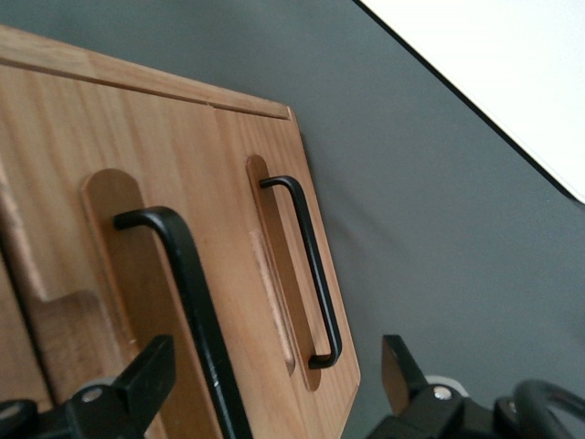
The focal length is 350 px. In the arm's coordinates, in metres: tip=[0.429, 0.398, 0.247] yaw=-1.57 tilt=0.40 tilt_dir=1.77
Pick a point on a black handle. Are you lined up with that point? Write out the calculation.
Black handle: at (317, 361)
Going straight down, the gripper lands at: (379, 221)
Error right in the picture ≈ -0.028 m
Error up in the picture ≈ -0.101 m
Picture right, in the arm's axes = (cos(yaw), sin(yaw)) = (cos(-1.57), sin(-1.57)) = (0.001, -1.000)
Picture up, in the arm's axes = (-sin(yaw), cos(yaw)) = (1.000, 0.001)
Move = error right · picture right + error up · picture up = -0.028 · (0.001, -1.000) + (-0.101) · (1.000, 0.001) = (-0.101, 0.028) m
Target = tip + move = (0.429, 0.398) + (-0.101, 0.028) = (0.328, 0.426) m
Distance to move = √((-0.101)² + 0.028²) = 0.105 m
Lined up (within 0.02 m)? 0.105 ≥ 0.02, so no
